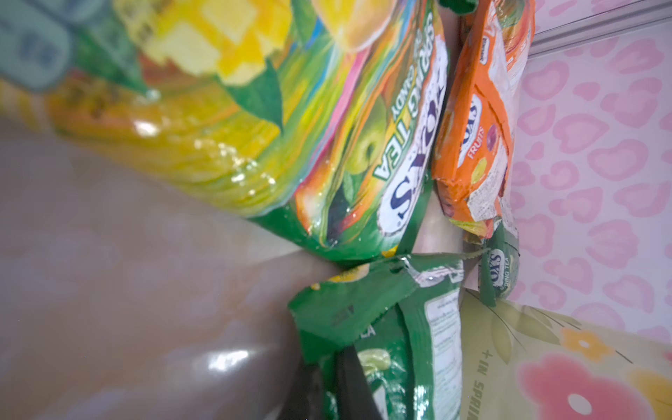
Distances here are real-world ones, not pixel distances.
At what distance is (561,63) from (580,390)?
1.913 ft

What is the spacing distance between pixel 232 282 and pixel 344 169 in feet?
0.153

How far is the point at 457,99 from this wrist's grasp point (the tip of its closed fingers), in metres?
0.140

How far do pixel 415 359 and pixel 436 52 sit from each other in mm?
122

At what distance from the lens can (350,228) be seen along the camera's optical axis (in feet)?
0.286

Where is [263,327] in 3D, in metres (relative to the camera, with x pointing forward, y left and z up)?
(0.080, 0.022, -0.038)

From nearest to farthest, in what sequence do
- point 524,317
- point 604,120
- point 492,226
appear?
point 492,226
point 524,317
point 604,120

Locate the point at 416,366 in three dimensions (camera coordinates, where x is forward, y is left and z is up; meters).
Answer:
(0.083, -0.031, -0.052)

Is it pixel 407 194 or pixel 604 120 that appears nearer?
pixel 407 194

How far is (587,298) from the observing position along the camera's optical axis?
48.2 cm

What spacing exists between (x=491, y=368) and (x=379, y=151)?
0.794 ft

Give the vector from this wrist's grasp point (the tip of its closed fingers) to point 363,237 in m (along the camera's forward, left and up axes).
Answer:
(0.001, -0.014, 0.040)

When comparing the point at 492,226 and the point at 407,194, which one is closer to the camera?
the point at 407,194

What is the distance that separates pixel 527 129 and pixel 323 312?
2.176ft

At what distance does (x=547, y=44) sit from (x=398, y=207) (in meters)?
0.629

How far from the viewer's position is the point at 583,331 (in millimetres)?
210

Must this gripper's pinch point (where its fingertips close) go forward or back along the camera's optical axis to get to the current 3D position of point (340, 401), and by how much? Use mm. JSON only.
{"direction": "back", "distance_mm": 27}

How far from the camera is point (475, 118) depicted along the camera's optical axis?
14.0 cm

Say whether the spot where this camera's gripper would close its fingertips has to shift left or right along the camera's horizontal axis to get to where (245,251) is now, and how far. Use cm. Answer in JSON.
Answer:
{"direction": "left", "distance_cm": 2.6}

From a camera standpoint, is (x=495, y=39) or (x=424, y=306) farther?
(x=495, y=39)

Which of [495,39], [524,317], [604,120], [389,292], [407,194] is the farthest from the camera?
[604,120]

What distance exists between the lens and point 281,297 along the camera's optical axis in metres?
0.085

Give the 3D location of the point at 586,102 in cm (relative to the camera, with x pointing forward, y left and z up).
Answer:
(46.3, -50.8, 19.7)

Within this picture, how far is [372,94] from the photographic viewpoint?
0.072 m

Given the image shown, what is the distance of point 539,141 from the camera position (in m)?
0.514

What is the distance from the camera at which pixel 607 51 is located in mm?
440

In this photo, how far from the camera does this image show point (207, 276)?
2.57 inches
